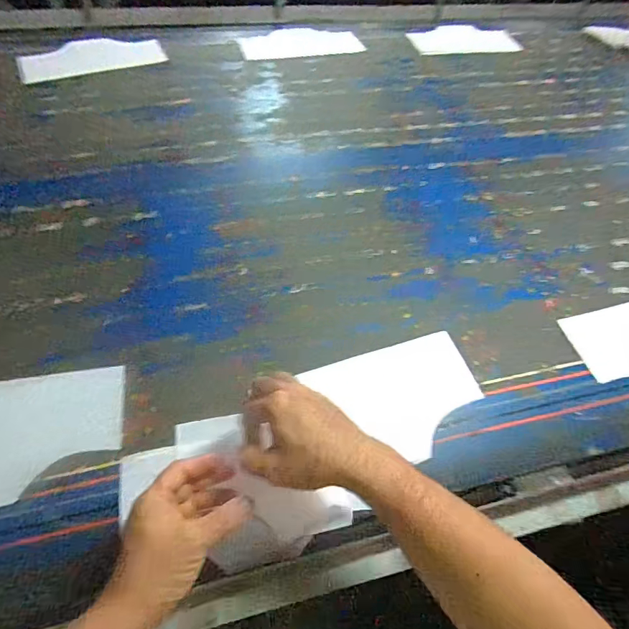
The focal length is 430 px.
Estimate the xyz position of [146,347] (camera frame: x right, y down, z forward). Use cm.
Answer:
(-23.5, 4.7, 60.2)

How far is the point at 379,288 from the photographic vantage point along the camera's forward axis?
0.690m

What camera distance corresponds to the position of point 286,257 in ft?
2.336

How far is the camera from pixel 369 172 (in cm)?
84.6

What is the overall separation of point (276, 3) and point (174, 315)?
3.538 ft

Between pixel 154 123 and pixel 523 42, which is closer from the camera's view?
pixel 154 123

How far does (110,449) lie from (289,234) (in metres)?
0.425

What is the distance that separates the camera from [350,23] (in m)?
1.257

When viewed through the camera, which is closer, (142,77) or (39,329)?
(39,329)

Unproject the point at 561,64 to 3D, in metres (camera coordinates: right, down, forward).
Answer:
(0.737, -0.746, 1.287)

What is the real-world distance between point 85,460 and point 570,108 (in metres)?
1.234

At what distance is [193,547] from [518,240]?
71.0 centimetres

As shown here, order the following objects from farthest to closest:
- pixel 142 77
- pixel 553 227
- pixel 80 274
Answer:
pixel 142 77, pixel 553 227, pixel 80 274

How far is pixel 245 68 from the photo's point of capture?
3.332 ft

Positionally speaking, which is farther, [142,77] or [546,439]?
[142,77]

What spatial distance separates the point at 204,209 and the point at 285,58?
1.859 ft

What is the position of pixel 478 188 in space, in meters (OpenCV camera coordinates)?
(0.322, -0.248, 0.848)

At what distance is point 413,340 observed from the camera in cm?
65.1

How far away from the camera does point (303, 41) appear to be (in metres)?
1.131

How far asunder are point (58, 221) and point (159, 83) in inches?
17.48

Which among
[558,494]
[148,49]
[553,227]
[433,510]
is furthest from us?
[148,49]

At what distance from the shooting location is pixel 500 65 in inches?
46.26

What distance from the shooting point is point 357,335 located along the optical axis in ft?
2.127
